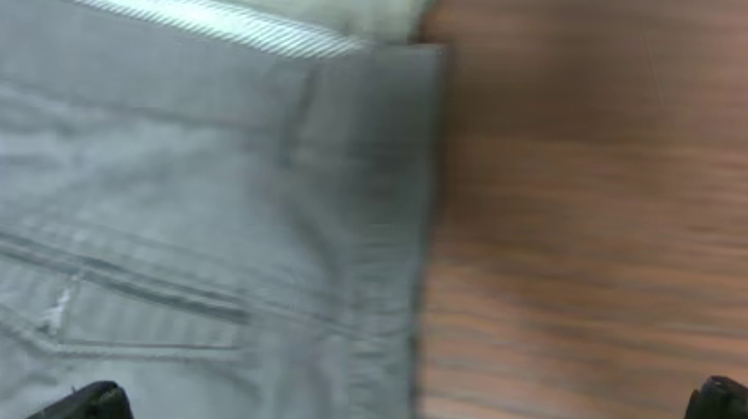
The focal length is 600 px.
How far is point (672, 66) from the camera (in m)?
0.24
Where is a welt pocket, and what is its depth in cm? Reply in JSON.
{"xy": [84, 303], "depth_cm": 21.2}
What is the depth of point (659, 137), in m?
0.23
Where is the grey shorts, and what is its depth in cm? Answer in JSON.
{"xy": [128, 192], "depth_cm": 22.4}
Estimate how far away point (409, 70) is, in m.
0.24
